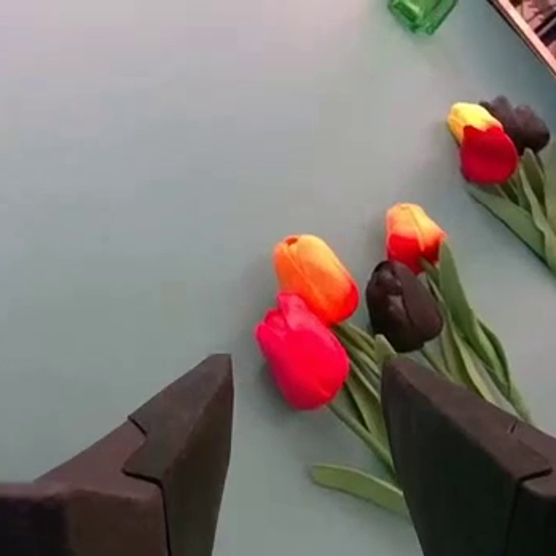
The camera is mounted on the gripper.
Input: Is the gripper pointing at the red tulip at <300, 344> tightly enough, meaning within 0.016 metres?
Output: No.
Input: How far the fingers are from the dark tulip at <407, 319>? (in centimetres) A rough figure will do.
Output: 15 centimetres in a straight line.
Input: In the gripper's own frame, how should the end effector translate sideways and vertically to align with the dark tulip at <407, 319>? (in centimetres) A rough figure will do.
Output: Go 6 centimetres right and 4 centimetres down.
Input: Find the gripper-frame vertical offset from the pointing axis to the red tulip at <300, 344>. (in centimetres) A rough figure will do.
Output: Go 4 centimetres down.
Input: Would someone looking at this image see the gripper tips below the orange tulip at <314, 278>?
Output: Yes.
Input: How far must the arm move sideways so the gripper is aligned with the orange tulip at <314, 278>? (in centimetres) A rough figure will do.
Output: 1 centimetre to the right or so.
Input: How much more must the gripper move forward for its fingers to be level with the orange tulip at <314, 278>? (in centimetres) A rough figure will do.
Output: 12 centimetres along the approach axis.
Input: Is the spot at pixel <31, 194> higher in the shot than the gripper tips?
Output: Yes.
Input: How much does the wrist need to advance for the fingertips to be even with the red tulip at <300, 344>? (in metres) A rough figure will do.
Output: Around 0.10 metres forward.
